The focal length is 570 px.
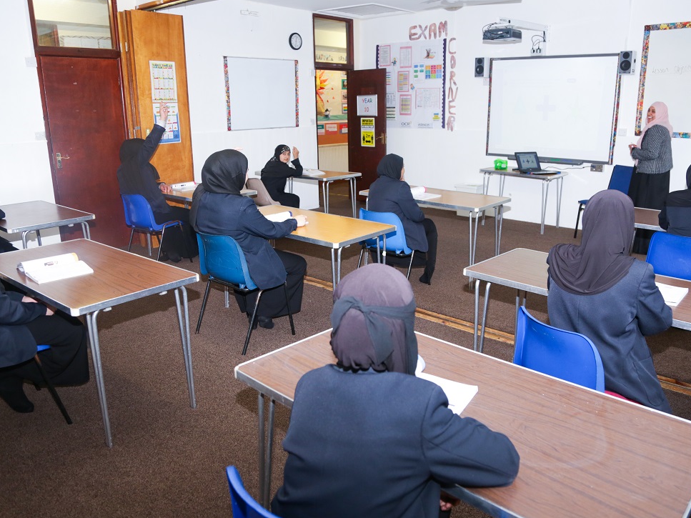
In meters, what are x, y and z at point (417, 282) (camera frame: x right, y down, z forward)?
(0.64, 0.21, 5.00)

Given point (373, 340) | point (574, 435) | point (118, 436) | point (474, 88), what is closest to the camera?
point (373, 340)

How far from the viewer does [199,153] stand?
6.88m

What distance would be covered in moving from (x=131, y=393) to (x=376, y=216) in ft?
6.96

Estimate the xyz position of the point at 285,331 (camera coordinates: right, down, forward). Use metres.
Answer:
(-0.42, 0.51, 4.02)

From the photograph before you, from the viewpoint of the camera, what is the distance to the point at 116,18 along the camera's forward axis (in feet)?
19.5

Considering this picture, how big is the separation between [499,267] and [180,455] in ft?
5.97

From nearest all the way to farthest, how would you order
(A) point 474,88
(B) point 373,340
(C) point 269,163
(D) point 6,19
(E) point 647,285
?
(B) point 373,340 → (E) point 647,285 → (D) point 6,19 → (C) point 269,163 → (A) point 474,88

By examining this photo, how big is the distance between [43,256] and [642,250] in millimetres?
5435

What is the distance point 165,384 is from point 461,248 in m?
3.68

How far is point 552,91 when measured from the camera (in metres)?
6.87

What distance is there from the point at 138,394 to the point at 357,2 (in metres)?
5.70

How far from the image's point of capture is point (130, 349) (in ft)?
12.3

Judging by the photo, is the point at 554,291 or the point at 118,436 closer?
the point at 554,291

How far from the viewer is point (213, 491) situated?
7.77 feet

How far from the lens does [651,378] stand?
2.08 m

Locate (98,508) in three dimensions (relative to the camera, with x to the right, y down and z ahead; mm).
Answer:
(-970, 980, 2281)

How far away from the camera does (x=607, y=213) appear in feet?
7.07

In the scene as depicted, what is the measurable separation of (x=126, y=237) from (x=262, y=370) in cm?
516

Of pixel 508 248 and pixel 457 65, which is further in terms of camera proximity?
pixel 457 65

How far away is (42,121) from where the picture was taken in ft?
18.3

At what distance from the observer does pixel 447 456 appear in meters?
1.16

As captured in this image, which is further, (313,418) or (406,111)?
(406,111)
